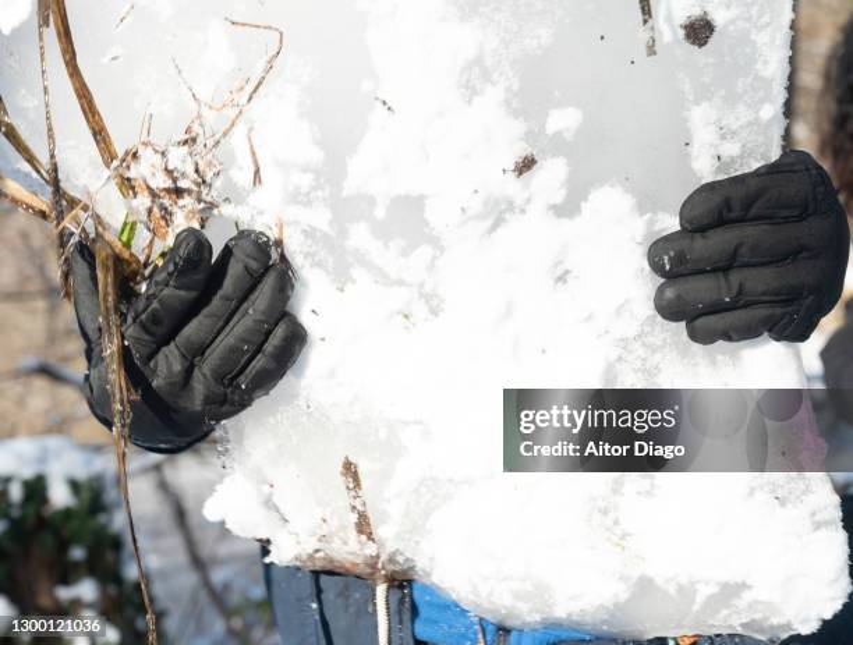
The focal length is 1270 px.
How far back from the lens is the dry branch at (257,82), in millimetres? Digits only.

838

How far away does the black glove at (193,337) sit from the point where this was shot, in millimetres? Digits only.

892

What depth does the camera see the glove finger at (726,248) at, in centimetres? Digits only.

85.5

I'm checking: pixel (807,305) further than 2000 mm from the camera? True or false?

False

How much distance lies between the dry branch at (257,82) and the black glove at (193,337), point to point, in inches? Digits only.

7.3

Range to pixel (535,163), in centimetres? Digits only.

84.3

